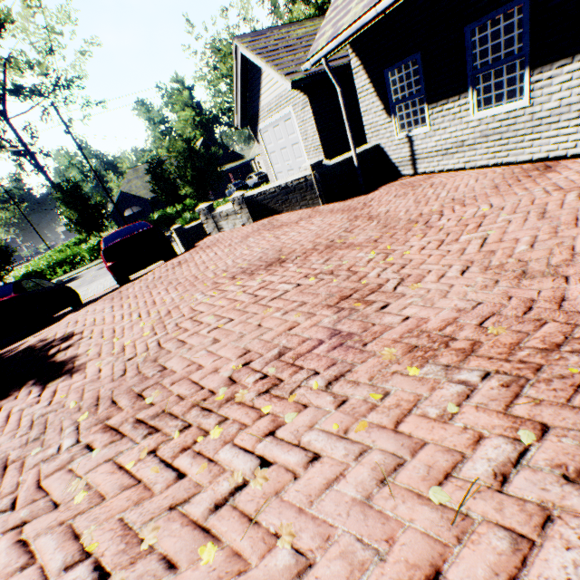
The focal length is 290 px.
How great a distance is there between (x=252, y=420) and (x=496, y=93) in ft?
24.4

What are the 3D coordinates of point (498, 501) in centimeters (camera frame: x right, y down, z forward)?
(100, 102, 139)

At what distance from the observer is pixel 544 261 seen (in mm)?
2908

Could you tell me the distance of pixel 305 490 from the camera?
66.6 inches

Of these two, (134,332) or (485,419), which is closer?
(485,419)

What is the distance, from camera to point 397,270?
11.9 feet

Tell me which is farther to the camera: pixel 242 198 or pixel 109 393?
pixel 242 198

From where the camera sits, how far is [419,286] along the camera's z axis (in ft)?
10.3

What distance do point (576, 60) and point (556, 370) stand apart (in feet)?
18.2

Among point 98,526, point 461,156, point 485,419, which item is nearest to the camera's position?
point 485,419

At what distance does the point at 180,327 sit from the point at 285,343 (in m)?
1.77

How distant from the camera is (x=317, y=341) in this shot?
286 cm

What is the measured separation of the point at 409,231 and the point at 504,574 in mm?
4162

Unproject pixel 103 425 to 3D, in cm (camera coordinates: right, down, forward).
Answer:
(-175, 127, 272)

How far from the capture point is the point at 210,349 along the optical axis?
3.30 meters

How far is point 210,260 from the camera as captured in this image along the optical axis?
6.55 meters

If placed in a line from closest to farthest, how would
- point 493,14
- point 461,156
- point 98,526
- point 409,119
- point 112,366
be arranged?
point 98,526, point 112,366, point 493,14, point 461,156, point 409,119

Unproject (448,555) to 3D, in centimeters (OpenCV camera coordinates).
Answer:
(70, 117, 128)

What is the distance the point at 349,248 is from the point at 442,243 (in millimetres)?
1348

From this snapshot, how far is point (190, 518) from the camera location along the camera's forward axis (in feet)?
5.73

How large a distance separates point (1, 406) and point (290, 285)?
13.6 feet

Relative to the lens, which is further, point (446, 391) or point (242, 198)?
point (242, 198)

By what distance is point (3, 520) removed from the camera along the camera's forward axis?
2146mm
